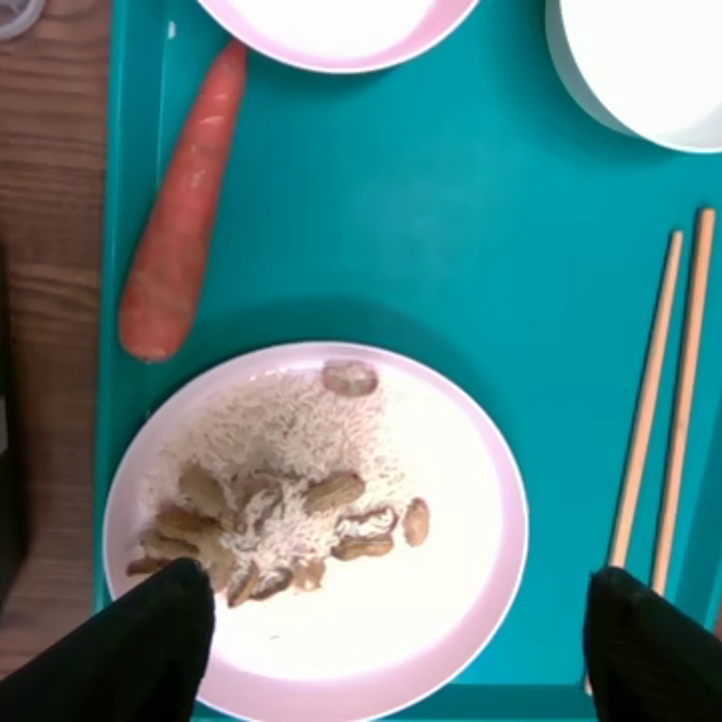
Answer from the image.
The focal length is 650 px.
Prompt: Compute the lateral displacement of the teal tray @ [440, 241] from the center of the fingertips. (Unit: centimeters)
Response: right 1.7 centimeters

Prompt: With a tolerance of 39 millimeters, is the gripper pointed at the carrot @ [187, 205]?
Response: no

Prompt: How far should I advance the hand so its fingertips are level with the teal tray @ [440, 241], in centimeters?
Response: roughly 21.0 centimeters

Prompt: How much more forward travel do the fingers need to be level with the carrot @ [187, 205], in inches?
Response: roughly 7.0 inches

